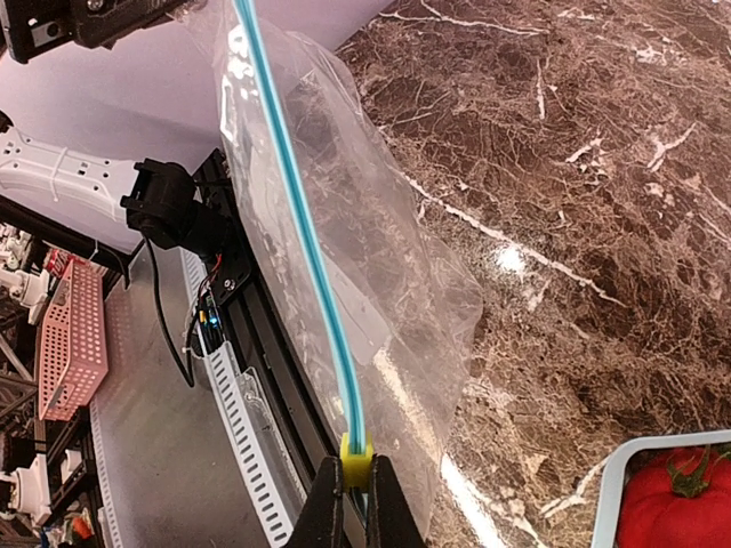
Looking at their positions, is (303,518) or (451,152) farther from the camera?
(451,152)

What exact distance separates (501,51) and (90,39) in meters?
0.399

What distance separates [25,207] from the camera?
1.669 feet

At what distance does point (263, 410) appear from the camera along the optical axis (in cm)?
36.8

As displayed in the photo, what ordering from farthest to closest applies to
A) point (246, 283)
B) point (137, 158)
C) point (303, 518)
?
point (137, 158) → point (246, 283) → point (303, 518)

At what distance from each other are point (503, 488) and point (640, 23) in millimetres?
460

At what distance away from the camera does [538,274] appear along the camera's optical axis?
0.273 m

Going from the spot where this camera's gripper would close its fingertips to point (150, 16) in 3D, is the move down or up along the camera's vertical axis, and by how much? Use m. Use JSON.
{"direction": "up", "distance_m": 0.143}

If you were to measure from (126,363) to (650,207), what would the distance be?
28.13 inches

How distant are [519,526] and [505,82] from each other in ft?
1.297

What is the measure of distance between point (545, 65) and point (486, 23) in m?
0.119

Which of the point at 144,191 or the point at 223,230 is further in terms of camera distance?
the point at 223,230

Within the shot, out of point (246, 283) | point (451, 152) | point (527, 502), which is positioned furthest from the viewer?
point (246, 283)

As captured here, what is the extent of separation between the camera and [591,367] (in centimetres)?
23.0

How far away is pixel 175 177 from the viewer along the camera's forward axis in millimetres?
403

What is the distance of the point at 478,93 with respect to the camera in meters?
0.363

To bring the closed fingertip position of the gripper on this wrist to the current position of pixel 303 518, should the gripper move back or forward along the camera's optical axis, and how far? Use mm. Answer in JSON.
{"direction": "back", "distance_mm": 29}

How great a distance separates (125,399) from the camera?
53.1 centimetres

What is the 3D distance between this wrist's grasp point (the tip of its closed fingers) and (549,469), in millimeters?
199

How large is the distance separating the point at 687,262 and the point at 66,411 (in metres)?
0.909

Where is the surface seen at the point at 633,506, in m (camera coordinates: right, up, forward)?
(0.136, -0.113, 0.134)

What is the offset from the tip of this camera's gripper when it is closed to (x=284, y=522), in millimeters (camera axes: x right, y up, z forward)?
(-65, -178, 216)

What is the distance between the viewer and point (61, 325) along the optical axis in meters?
0.742

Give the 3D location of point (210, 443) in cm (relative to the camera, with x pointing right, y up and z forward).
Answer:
(-16.3, -19.1, 39.5)

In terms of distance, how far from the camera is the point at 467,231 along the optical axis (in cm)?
32.0

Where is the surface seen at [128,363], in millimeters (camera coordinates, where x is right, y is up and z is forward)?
(-371, -146, 557)

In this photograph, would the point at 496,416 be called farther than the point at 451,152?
No
